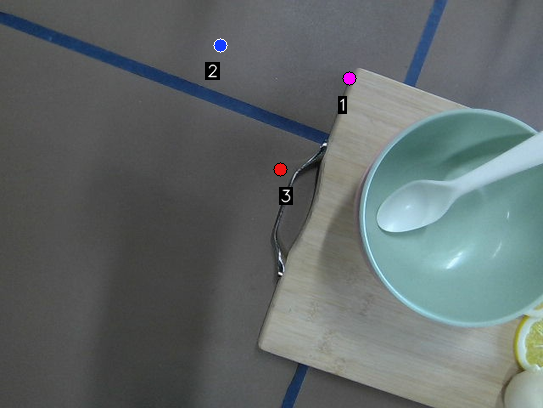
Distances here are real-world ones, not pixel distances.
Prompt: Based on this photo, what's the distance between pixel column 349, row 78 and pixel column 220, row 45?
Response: Approximately 10.9 cm.

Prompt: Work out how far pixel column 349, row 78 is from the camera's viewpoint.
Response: The camera is 32.1 cm from pixel column 349, row 78.

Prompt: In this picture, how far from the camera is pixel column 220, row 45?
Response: It's 31.8 cm away.

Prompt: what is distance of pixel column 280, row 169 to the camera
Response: 32.2 cm.

